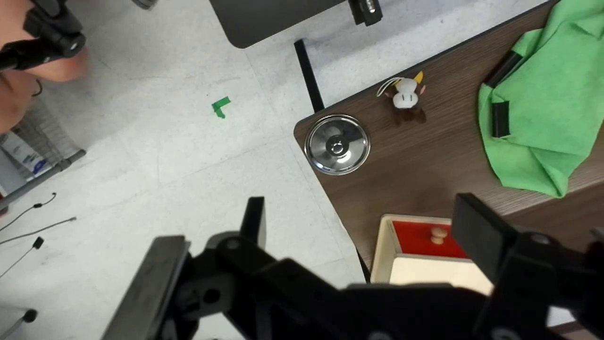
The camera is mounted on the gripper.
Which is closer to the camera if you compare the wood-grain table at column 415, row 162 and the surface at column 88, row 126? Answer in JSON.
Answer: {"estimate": "wood-grain table at column 415, row 162"}
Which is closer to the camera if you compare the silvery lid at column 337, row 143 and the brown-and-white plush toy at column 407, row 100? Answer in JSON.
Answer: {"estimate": "brown-and-white plush toy"}
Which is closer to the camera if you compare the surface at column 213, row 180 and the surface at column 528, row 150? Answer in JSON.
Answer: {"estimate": "surface at column 528, row 150"}
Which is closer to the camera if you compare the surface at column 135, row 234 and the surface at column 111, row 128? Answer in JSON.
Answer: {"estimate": "surface at column 111, row 128"}
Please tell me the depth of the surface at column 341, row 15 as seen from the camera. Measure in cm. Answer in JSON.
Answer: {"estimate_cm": 109.5}
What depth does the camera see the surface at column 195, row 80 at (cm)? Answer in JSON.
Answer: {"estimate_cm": 125.0}
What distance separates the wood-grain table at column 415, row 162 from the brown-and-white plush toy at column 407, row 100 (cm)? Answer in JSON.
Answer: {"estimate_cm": 11.9}
